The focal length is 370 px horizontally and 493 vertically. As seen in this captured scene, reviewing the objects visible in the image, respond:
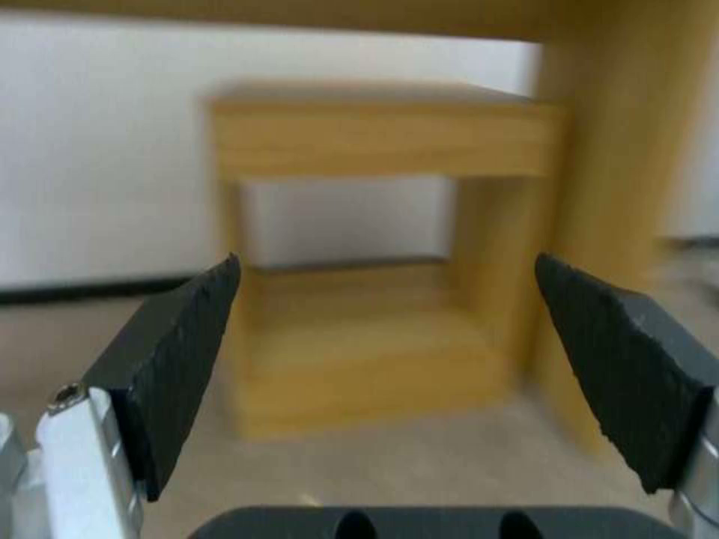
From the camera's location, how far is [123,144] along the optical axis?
1.005 metres

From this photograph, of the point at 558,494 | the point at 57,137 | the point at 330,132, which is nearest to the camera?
the point at 330,132

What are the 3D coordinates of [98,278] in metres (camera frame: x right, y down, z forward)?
(-0.819, 0.021, 1.125)

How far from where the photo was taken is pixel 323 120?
1.817ft

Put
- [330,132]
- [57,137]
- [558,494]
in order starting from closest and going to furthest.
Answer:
[330,132]
[558,494]
[57,137]

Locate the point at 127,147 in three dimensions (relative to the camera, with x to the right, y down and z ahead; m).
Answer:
(-0.653, -0.257, 1.010)

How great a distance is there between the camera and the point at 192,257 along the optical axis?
3.814 feet

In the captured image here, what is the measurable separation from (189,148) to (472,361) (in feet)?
2.912

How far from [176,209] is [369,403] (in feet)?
2.409

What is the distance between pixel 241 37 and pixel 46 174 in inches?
24.18

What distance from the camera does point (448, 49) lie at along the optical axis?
107.5cm

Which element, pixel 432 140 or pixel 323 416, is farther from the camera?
pixel 323 416

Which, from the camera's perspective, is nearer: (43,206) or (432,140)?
(432,140)

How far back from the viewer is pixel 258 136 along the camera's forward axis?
551mm

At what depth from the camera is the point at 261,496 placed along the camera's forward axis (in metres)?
0.703

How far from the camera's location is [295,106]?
54.3 cm

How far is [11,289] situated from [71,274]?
0.545 feet

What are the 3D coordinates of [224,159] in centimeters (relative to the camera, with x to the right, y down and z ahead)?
(-20.9, -12.7, 55.6)

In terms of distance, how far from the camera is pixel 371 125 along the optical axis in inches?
22.27

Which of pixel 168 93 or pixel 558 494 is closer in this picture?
pixel 558 494

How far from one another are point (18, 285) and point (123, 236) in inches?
13.06

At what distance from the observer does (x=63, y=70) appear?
918 mm

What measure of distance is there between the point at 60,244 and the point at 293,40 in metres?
0.823
